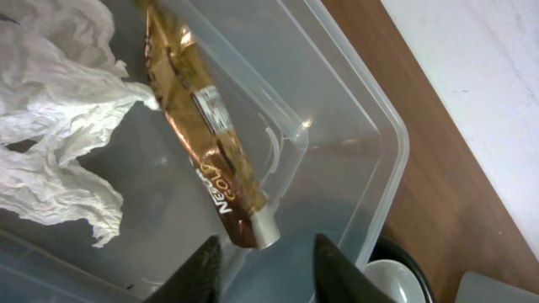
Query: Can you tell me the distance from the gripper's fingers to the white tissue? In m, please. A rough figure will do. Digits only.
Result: 0.12
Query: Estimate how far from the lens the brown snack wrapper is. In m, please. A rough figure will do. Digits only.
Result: 0.17
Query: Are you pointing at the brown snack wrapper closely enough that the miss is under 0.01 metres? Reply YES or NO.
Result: NO
